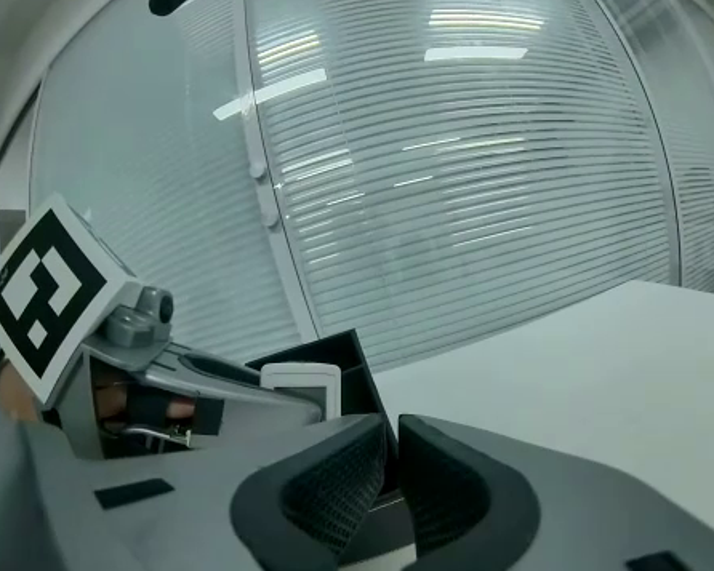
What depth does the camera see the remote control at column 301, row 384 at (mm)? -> 143 mm
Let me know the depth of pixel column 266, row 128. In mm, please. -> 438 mm
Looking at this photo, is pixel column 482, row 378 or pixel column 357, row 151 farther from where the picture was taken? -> pixel column 357, row 151
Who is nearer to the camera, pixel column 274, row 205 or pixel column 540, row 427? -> pixel column 540, row 427
